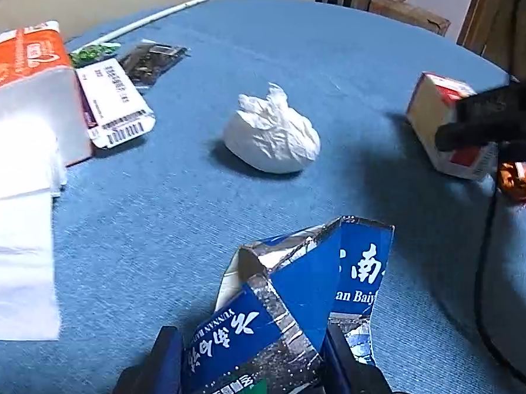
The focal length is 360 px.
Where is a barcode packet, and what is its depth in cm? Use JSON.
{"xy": [116, 104], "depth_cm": 23.7}
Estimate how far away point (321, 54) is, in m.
0.367
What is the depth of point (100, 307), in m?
0.159
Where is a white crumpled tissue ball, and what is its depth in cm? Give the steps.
Location: (271, 134)
Edges: (238, 99), (300, 171)
Apparent size = sqrt((300 - 238)^2 + (171 - 99)^2) = 95 px
Actual size ≈ 5.7 cm
Distance from the camera = focal length * actual size / apparent size = 360 * 5.7 / 95 = 21.6 cm
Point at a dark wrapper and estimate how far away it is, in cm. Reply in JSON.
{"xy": [154, 57], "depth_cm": 30.7}
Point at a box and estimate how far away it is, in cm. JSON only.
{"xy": [428, 112], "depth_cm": 25.6}
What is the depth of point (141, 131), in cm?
22.5
